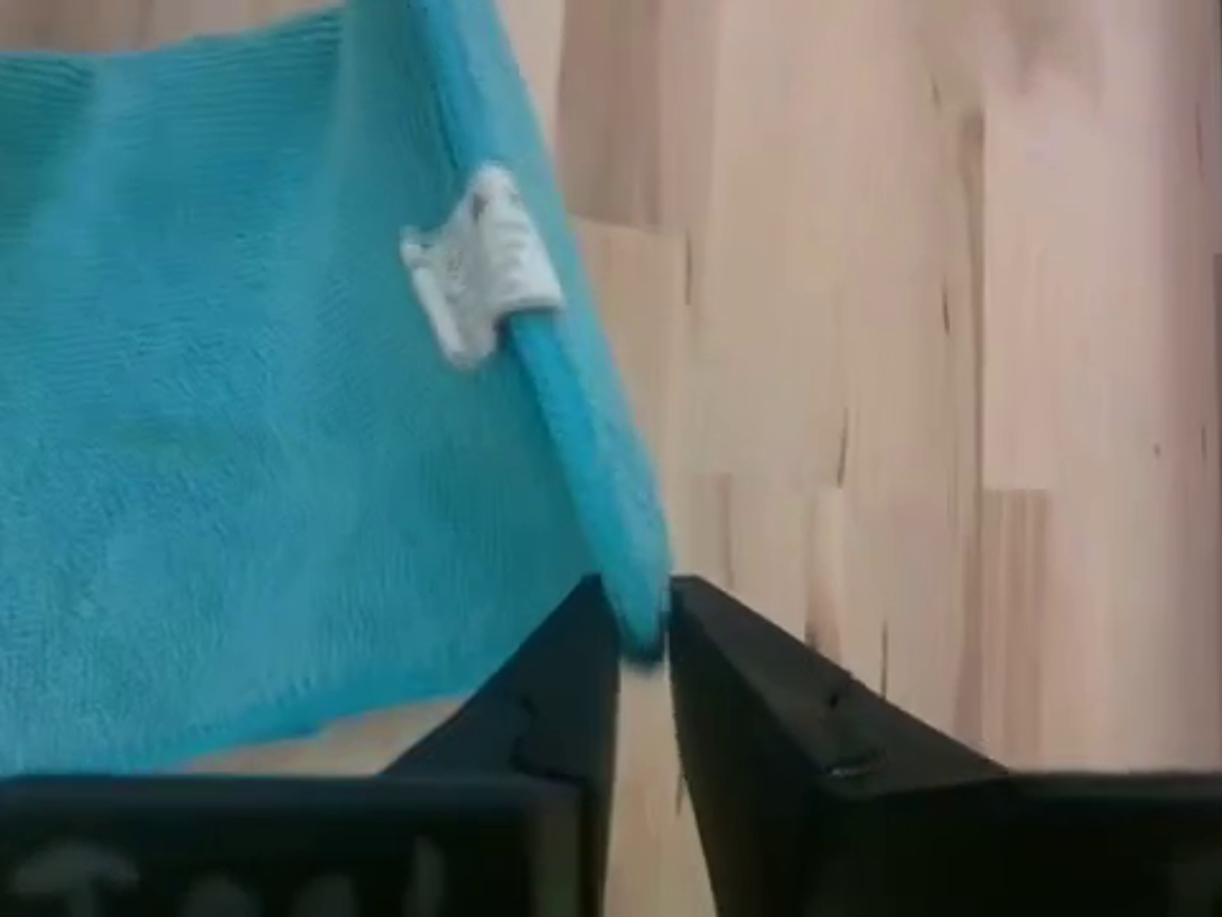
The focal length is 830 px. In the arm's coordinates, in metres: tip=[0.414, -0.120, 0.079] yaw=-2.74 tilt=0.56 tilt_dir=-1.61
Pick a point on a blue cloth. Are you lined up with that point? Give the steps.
Blue cloth: at (161, 526)
Where the gripper would land: (532, 594)
Offset right in the image ≈ -0.075 m
Offset up in the image ≈ 0.013 m
Image right, in the arm's axes = (cos(yaw), sin(yaw)) = (cos(-2.74), sin(-2.74)) = (-0.920, -0.391)
Image up, in the arm's axes = (-sin(yaw), cos(yaw)) = (0.391, -0.920)
Move = offset right × image right + offset up × image up = -0.075 × (-0.920, -0.391) + 0.013 × (0.391, -0.920) = (0.074, 0.017) m
New position = tip + move = (0.414, -0.120) + (0.074, 0.017) = (0.488, -0.103) m
Distance to move = √(0.074² + 0.017²) = 0.076 m
Lined up (within 0.02 m)? 0.076 ≥ 0.02, so no
